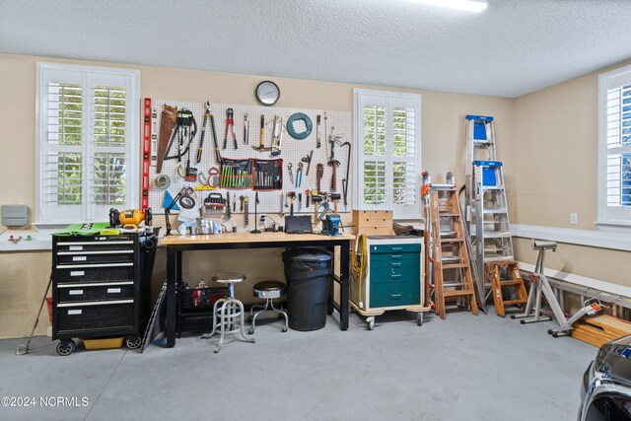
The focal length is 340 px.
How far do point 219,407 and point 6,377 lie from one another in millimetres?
1754

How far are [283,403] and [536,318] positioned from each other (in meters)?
3.04

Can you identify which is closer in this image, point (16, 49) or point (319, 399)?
point (319, 399)

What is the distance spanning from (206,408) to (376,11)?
3037mm

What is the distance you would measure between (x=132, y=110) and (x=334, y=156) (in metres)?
2.28

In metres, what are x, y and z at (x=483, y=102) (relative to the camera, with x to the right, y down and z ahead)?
(2.34, -1.51, 4.67)

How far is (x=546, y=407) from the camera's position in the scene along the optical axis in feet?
7.11

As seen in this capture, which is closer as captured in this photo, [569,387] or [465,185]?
[569,387]

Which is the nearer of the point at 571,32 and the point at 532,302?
the point at 571,32

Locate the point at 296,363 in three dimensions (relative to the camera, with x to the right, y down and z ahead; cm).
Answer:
(-16, 126, 275)

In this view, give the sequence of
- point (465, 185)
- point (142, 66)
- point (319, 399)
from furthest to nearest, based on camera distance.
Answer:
point (465, 185)
point (142, 66)
point (319, 399)

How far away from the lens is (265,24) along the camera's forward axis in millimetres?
2758

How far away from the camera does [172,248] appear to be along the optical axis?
3.03 meters

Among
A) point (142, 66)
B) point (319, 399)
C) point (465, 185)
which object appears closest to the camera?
point (319, 399)

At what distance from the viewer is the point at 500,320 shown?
3.78 m

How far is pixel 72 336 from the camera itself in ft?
9.45

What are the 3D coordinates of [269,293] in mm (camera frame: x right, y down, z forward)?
(-461, 833, 3373)

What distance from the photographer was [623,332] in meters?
2.88

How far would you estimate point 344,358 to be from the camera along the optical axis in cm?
284

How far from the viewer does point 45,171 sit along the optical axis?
339 cm

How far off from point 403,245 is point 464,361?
4.09ft

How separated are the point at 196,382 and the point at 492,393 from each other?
6.91ft

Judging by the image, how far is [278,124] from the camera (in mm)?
3941
